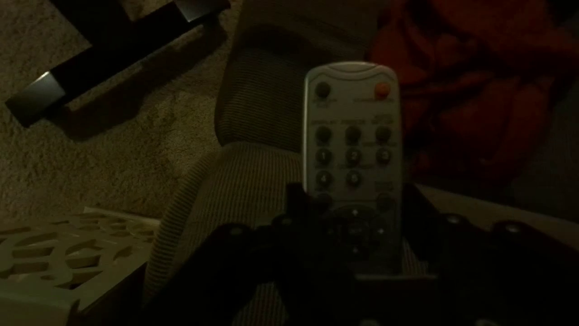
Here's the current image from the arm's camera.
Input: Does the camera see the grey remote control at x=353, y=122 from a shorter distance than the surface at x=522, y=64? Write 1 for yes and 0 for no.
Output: 1
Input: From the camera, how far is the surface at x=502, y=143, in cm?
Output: ~58.1 centimetres
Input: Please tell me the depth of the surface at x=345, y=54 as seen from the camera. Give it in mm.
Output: ~649 millimetres
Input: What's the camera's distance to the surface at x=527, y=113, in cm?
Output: ~55.6 centimetres
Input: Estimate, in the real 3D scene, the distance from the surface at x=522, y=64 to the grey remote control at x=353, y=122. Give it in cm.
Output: ~53.3 centimetres
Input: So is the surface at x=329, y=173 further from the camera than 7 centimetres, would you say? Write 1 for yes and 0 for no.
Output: 1
